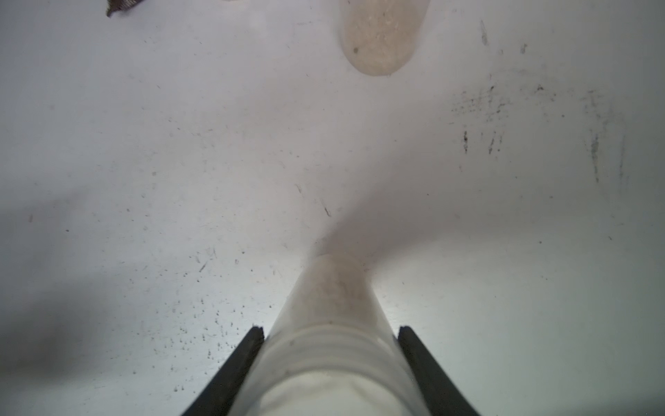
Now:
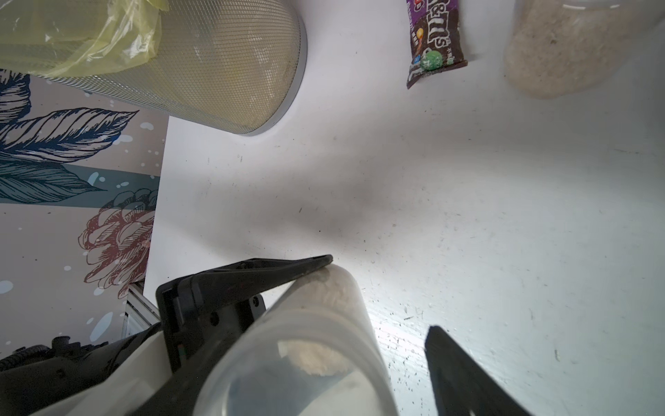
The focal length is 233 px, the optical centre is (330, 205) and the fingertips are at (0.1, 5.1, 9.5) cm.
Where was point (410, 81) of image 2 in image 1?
[117, 12]
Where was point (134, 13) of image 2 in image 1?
out of view
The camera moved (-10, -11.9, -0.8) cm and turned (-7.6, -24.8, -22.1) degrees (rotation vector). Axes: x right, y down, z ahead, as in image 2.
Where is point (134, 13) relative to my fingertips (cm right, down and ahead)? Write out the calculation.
Same point in image 1: out of view, so can't triangulate
Depth by eye ≈ 17.7 cm
Right of the camera ≈ -14.9 cm
Down from the camera ≈ -13.6 cm
From the fingertips = (right, down, depth) − fingertips = (-14.9, -13.6, 17.7) − (0.1, 5.1, 9.5) = (-15.0, -18.7, 8.2) cm
Is that point where the fingertips would close? no
